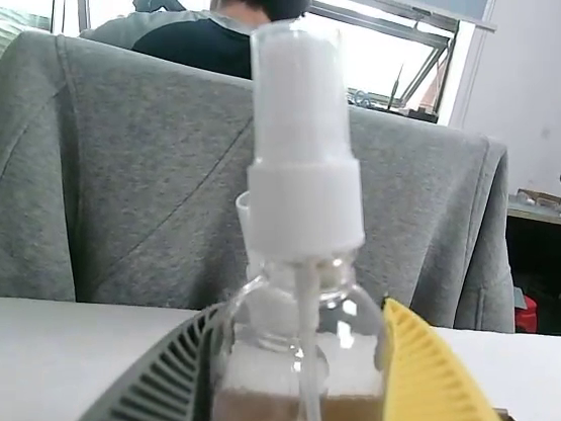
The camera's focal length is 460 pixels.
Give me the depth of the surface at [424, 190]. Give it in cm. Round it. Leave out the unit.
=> 40
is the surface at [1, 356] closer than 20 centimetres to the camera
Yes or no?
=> No.
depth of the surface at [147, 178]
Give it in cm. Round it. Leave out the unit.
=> 36
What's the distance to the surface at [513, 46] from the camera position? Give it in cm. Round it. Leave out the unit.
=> 203
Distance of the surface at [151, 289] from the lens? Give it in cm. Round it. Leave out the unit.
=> 38
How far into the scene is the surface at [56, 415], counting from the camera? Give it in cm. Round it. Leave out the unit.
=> 25
